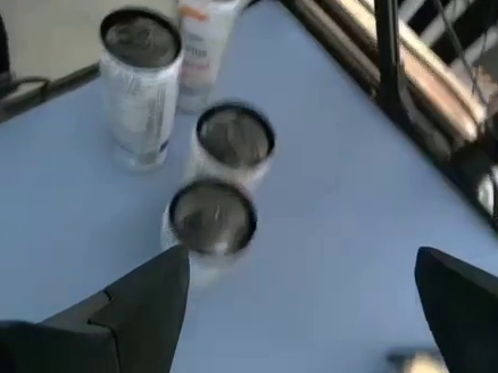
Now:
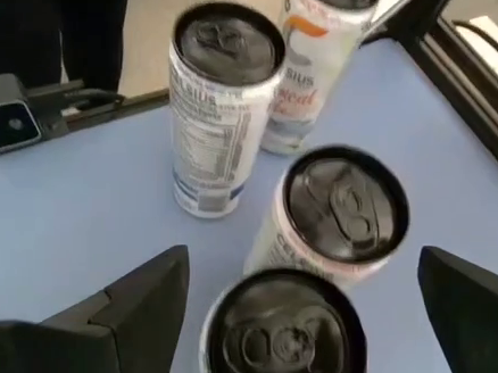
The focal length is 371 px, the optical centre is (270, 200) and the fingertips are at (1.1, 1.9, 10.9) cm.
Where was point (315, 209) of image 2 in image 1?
[220, 145]
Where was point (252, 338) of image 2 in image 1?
[192, 219]
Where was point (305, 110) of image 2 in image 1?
[205, 74]
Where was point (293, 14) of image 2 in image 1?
[182, 4]
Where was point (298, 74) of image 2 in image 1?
[194, 48]
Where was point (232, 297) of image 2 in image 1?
[175, 201]
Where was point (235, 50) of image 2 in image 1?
[146, 42]
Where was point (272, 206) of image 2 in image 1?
[191, 148]
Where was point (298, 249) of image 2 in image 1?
[212, 169]
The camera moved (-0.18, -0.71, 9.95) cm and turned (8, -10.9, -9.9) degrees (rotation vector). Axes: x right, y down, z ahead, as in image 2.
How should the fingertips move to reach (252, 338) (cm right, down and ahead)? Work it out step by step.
Match in image 1: (192, 219)
Lens distortion: small
Without the rotation = (192, 219) rotated by (-8, 10.9, 9.9) degrees = (256, 263)
Parallax in y = 263 - 338 = -75 px
Pixels from centre = 263 - 200 = 63 px
Depth = (focal length × move down - pixels from centre × move ahead) / parallax = (371 × (-0.71) - 63 × 9.95) / (-75) = (-263.41 - 626.85) / (-75) = -890.26 / (-75) = 11.9 cm
Right of the camera = (x - centre x) × depth / focal length = (252 - 270) × 11.9 / 371 = -0.6 cm
Down from the camera = (y - centre y) × depth / focal length = (338 - 200) × 11.9 / 371 = 4.4 cm
Offset = (right, down, depth) - fingertips = (-0.6, 4.4, 11.9) - (1.1, 1.9, 10.9) = (-1.7, 2.5, 1.0) cm
If I closed now, would that point be between the fingertips? no
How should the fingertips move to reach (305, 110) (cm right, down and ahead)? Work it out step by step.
Match in image 1: (205, 74)
Lens distortion: small, but the parallax is too slight for a reliable depth
Depth by eye ≈ 28.3 cm
Right of the camera = (x - centre x) × depth / focal length = (305 - 270) × 28.3 / 371 = 2.7 cm
Down from the camera = (y - centre y) × depth / focal length = (110 - 200) × 28.3 / 371 = -6.9 cm
Offset = (right, down, depth) - fingertips = (2.7, -6.9, 28.3) - (1.1, 1.9, 10.9) = (1.6, -8.8, 17.4) cm
If I closed now, would that point be between the fingertips? no
